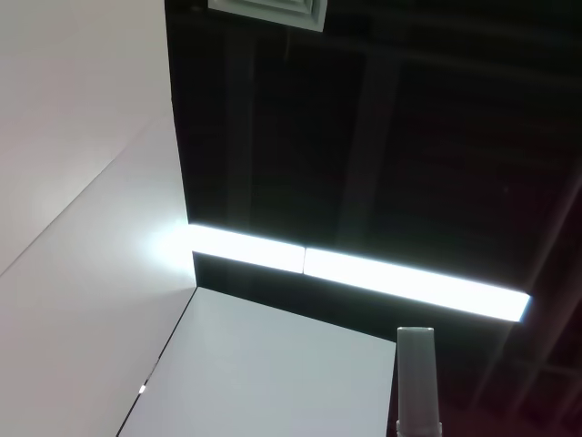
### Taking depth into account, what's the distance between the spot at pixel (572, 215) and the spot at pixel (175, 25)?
About 2.24 m.

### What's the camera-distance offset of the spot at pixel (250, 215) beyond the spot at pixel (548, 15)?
About 1.35 m.

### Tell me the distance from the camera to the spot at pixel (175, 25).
About 2.90 m.

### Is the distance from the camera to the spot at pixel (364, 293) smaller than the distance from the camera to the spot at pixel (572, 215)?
No.

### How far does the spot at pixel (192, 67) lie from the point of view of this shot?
About 3.04 m.

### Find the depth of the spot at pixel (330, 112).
About 2.92 m.

